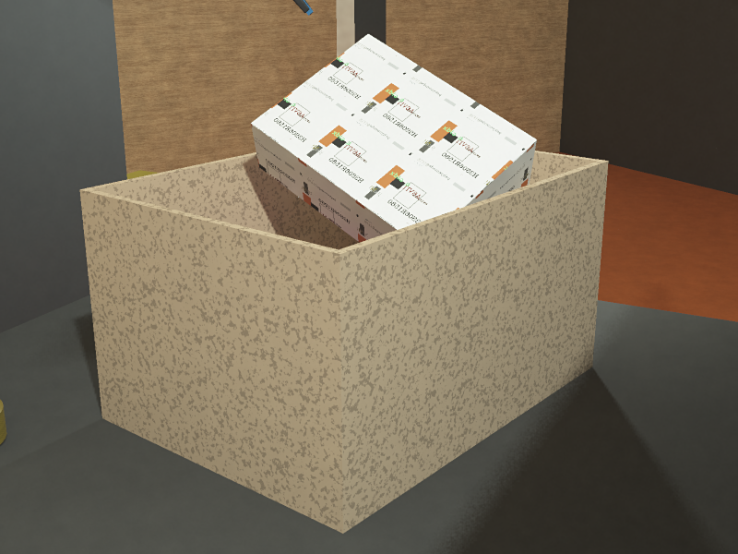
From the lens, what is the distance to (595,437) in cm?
87.6

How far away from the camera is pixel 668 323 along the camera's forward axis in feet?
3.75

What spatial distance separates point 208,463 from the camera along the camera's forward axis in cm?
82.2

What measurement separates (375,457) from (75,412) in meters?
0.34

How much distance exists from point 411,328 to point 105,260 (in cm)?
28.5

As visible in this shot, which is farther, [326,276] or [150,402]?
[150,402]

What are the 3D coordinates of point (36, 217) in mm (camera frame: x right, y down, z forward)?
(-471, -84, 1376)

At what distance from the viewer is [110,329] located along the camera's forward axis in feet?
2.84

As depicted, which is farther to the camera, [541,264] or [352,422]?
[541,264]

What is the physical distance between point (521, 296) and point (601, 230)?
154 mm

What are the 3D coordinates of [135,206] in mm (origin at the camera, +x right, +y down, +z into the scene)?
(-192, -58, 798)

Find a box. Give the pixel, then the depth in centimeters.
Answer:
(387, 144), 87.5 centimeters

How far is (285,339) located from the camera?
0.72 metres

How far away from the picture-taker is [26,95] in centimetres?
132.7

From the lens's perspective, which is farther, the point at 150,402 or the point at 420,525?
the point at 150,402

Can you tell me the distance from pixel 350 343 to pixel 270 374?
0.08m

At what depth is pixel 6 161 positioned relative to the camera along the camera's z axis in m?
1.31

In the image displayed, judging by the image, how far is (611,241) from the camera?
12.304 ft
